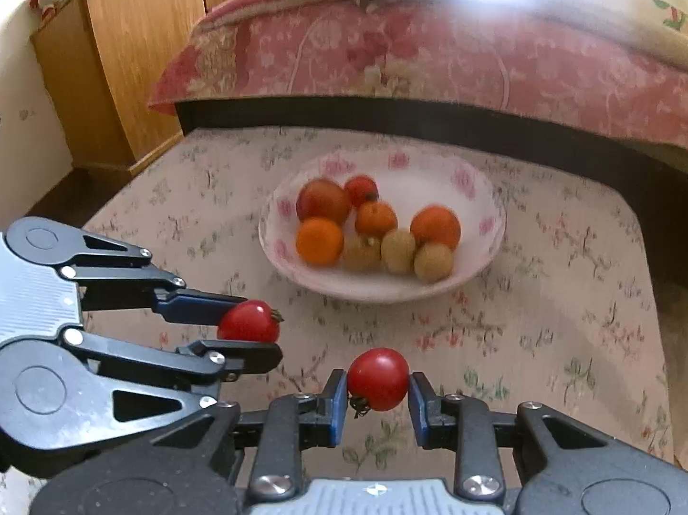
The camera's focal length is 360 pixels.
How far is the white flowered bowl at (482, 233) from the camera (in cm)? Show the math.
Actual size ~ 17.8 cm
Opposite edges: (258, 236), (503, 209)
Size in pixels = sqrt((503 - 258)**2 + (236 - 209)**2) = 246 px
Distance from the camera = focal length * actual size / size in pixels = 360 * 17.8 / 246 = 26.0 cm
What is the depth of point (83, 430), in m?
0.067
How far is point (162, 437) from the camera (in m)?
0.067
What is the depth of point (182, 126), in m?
0.452
